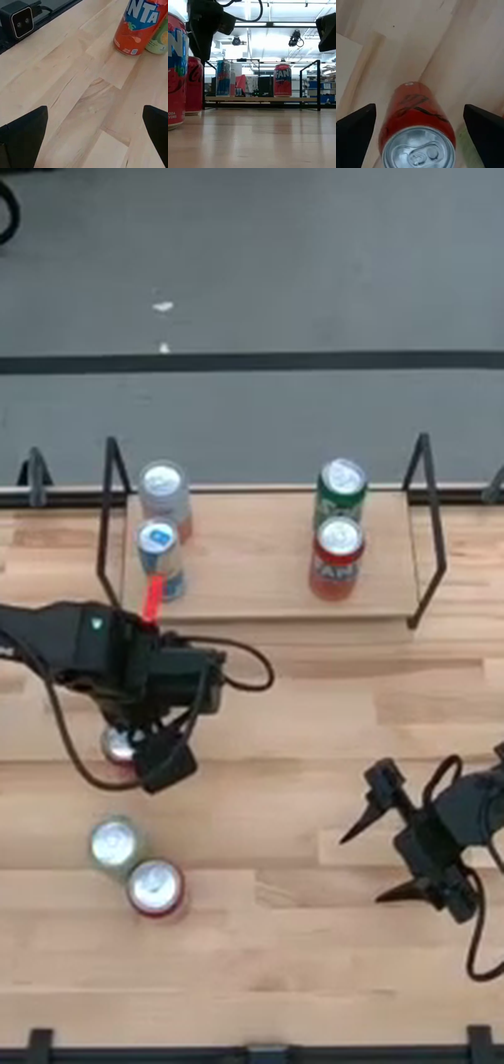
- How much lateral travel brings the tool tip in line with the red cola can at <416, 122> in m? Answer in a sentence.
- The lateral move that lines the hand up with the red cola can at <416, 122> is 0.004 m left.
- Estimate the vertical offset, in the gripper's frame, from the end-effector axis to the red cola can at <416, 122>. Give it in m. Answer in a sentence.
- Seen from the wrist camera, the red cola can at <416, 122> sits off the gripper axis vertically, at 0.004 m down.
